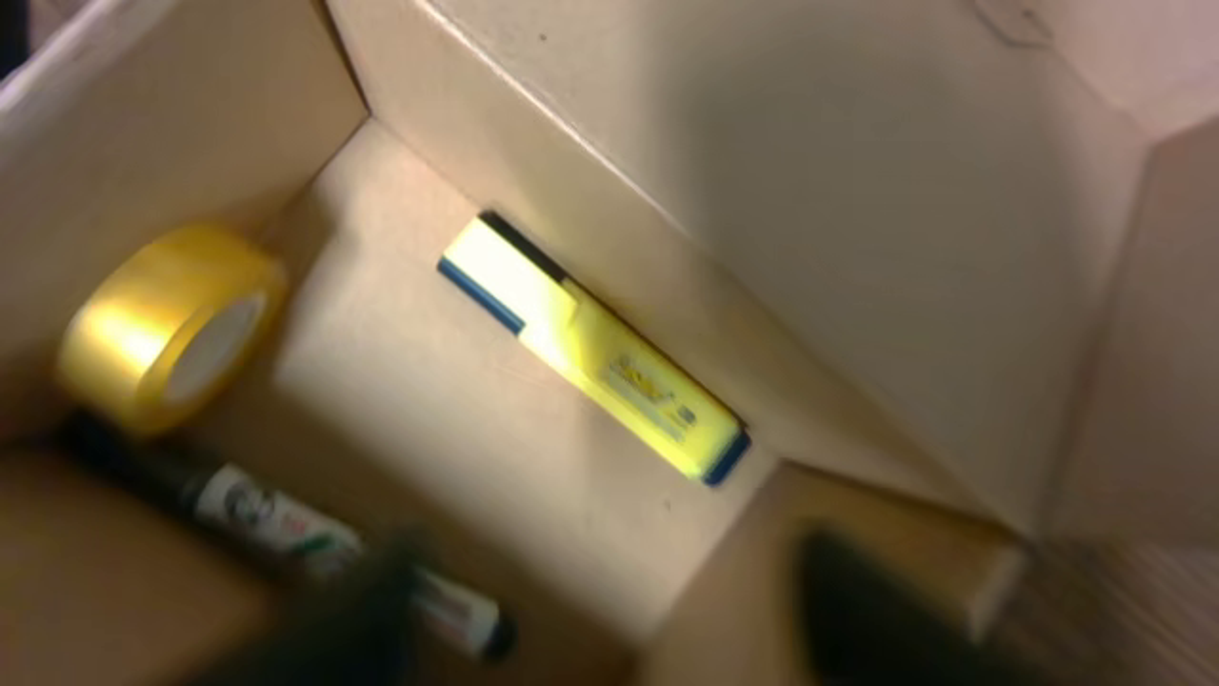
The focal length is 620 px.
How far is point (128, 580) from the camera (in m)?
0.142
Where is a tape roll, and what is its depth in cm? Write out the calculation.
Position in the image: (172, 322)
Endpoints: (101, 410), (238, 239)
Apparent size = sqrt((238 - 101)**2 + (410 - 239)**2) = 219 px
Real size ~ 5.1 cm
Depth = focal length * real size / apparent size = 620 * 5.1 / 219 = 14.4 cm
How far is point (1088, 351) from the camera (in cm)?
14.4
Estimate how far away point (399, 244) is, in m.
0.199
